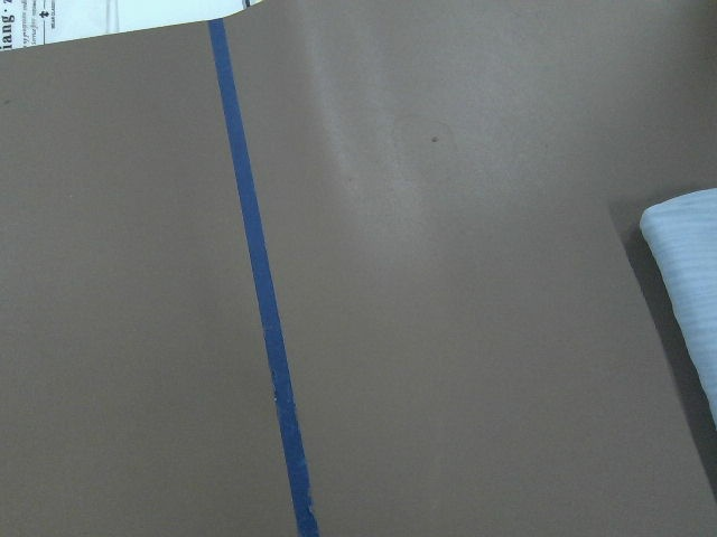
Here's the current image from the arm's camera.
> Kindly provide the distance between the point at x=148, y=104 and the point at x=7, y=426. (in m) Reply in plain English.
The point at x=148, y=104 and the point at x=7, y=426 are 0.201 m apart.
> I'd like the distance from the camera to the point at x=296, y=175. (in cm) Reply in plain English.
Relative to the camera, the point at x=296, y=175 sits at a depth of 31.7 cm.
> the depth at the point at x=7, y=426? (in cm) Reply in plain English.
The point at x=7, y=426 appears at a camera distance of 26.9 cm.
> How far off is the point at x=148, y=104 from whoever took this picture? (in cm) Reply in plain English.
The point at x=148, y=104 sits 32.6 cm from the camera.
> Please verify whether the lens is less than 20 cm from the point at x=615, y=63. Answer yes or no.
no
